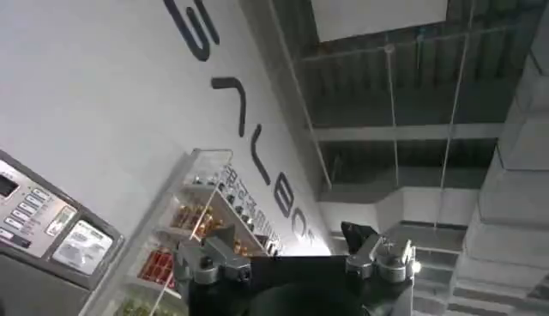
Depth reading at the point at (159, 270)?
=> 1.62 m
Need the camera-distance difference: the point at (512, 63) minus the point at (22, 218).
=> 2.85 m
Check which of the point at (373, 72) and the point at (163, 195) is farther from the camera.
=> the point at (373, 72)
From this vantage point, how far off is the point at (159, 139)?
=> 1.86 m
How far apart are the point at (159, 270) and the point at (373, 72) in real space, point to point?
=> 3.65 m
